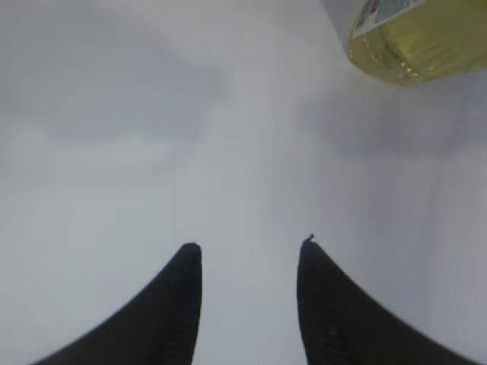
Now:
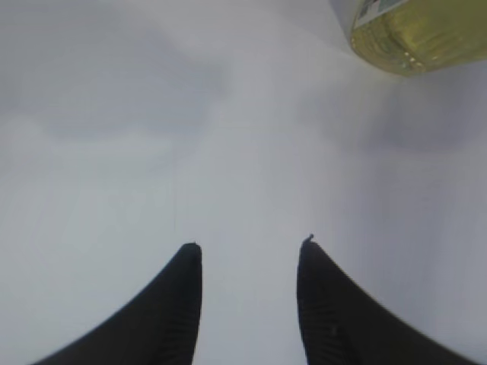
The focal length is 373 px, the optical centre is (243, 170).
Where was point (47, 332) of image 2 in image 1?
[45, 342]
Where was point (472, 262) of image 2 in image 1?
[469, 270]
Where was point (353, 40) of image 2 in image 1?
[350, 51]
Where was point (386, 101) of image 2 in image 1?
[384, 110]
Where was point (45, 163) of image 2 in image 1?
[44, 172]
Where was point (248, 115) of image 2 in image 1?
[247, 124]
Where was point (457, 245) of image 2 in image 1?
[455, 253]
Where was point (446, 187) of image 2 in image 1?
[443, 195]
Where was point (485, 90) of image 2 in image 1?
[480, 100]
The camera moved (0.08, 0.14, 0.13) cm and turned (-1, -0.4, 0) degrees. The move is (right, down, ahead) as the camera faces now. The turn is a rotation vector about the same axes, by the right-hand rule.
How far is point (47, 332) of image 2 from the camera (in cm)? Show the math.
In image 1: (45, 342)
Lens distortion: small
Without the rotation = (45, 342) rotated by (1, 0.4, 0) degrees = (50, 334)
Parallax in x = 50 − 47 = 3 px, too small to triangulate
Estimated depth ≈ 26.9 cm
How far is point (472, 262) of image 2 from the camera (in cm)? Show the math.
In image 1: (469, 270)
Lens distortion: small
Without the rotation = (469, 270) rotated by (1, 0.4, 0) degrees = (472, 263)
Parallax in y = 263 − 262 = 1 px, too small to triangulate
Estimated depth ≈ 29.2 cm
